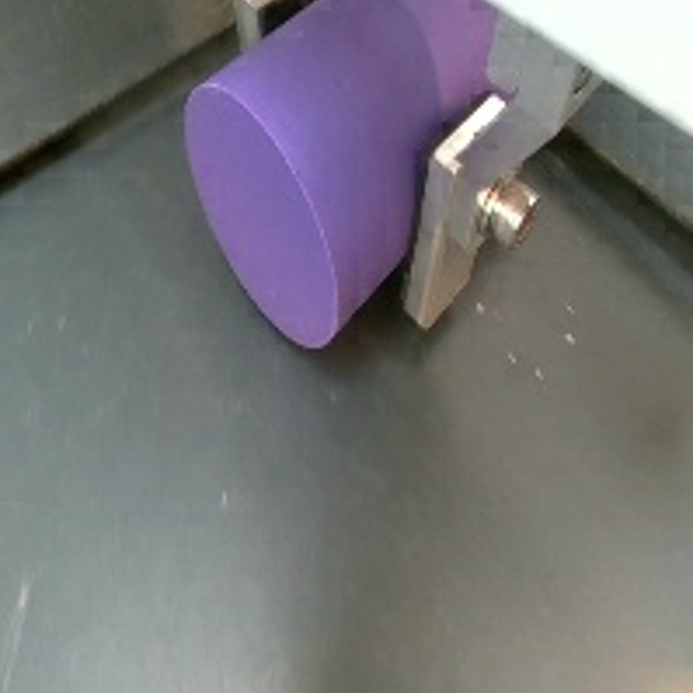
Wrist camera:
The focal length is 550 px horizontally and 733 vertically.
- distance from camera to the spot at (161,363)? Roughly is fine.
- 137 millimeters
- I need the actual distance from the spot at (266,78) to the spot at (120,468), not the on-screen one. Roughly is fine.
- 75 millimeters
- Is it the case that the spot at (88,106) is closer to the camera than the spot at (301,85)?
- No
- How far does the spot at (242,1) lie from the point of view of this shot? Roughly is fine.
- 142 millimeters
